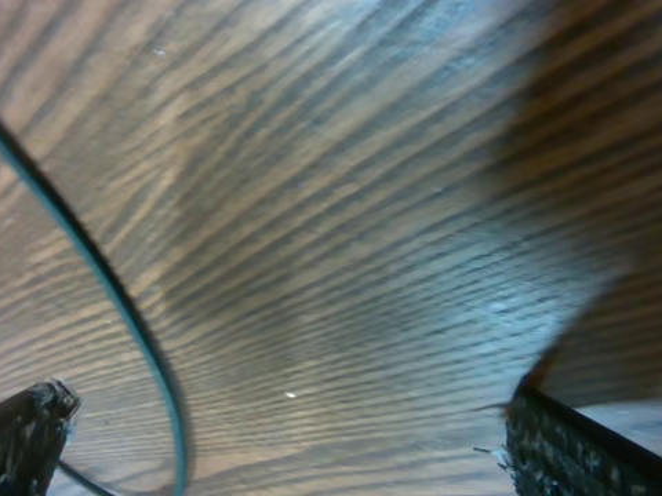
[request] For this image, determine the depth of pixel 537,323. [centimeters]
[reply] Pixel 537,323 sits about 8.6 cm away.
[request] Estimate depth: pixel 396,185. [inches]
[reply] About 3.1 in from the camera.
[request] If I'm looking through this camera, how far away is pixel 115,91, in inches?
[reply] Depth: 3.5 in.
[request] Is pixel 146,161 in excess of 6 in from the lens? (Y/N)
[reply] N
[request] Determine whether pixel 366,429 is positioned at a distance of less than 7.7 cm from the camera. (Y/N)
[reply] N
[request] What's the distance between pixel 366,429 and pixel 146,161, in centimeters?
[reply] Straight line: 8.8 cm.
